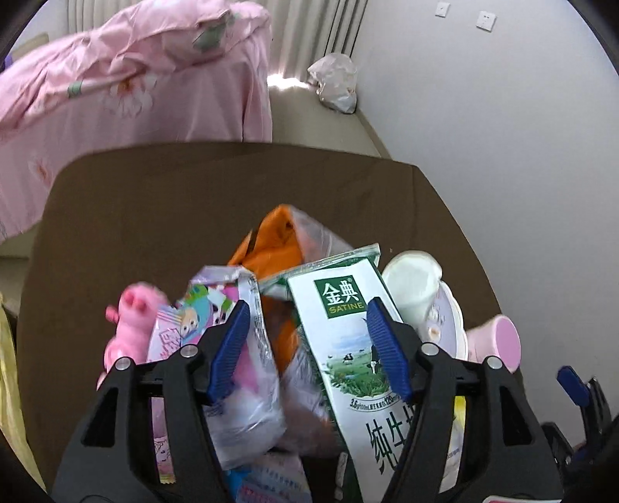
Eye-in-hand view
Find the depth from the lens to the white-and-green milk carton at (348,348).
Estimated at 10.0 cm.
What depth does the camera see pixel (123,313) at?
Somewhere near 10.2 cm.
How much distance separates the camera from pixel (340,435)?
Roughly 7.8 cm from the viewpoint.
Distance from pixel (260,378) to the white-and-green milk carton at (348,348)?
Best guess: 4.1 cm.
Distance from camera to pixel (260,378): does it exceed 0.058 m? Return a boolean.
True
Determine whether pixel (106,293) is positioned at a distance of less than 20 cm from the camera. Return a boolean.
True
